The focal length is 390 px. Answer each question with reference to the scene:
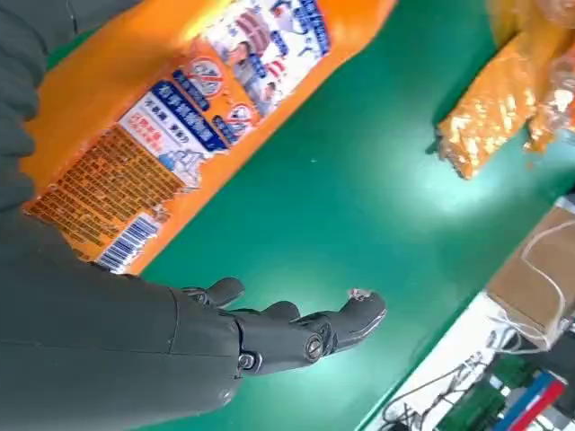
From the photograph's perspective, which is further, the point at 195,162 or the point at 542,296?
the point at 542,296

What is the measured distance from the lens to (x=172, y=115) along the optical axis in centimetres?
14.6

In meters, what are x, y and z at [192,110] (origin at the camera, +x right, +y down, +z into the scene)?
(-0.036, -0.040, 0.149)

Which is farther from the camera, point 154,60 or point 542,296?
point 542,296

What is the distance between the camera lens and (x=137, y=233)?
0.162 m

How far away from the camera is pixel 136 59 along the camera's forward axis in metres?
0.134

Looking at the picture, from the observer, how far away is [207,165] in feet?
0.541

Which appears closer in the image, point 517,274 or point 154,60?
point 154,60

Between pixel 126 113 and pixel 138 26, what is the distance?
0.098ft

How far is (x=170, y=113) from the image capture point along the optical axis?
14.5 cm

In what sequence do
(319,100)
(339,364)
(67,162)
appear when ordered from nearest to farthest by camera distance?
(67,162), (319,100), (339,364)

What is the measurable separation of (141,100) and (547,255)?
739 mm

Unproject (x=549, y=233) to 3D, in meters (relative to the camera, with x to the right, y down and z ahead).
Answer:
(0.465, 0.031, 0.675)

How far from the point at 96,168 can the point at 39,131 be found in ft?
0.068

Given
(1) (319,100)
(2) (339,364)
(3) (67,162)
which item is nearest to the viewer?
(3) (67,162)

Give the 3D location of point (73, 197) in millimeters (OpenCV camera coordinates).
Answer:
(-76, -7, 139)

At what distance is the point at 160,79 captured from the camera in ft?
0.454

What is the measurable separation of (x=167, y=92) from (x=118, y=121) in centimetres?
2.0

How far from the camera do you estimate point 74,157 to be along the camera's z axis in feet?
0.441

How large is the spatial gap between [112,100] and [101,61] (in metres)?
0.013

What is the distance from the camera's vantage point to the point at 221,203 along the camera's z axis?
26.8cm

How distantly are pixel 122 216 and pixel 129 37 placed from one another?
66 millimetres

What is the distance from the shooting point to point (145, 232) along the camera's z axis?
163 millimetres
